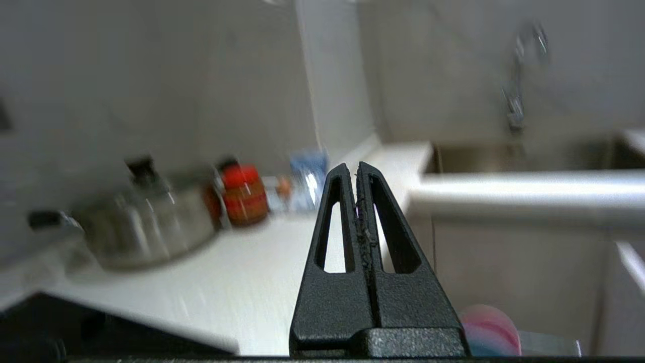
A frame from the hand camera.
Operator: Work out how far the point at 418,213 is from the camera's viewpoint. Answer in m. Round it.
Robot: 0.73 meters or so.
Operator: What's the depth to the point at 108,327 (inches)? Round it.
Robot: Depth: 17 inches.
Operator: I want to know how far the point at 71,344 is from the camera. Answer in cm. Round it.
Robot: The camera is 42 centimeters from the point at 71,344.
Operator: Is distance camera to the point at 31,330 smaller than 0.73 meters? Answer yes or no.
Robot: yes
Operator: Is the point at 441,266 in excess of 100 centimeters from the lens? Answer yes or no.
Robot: no
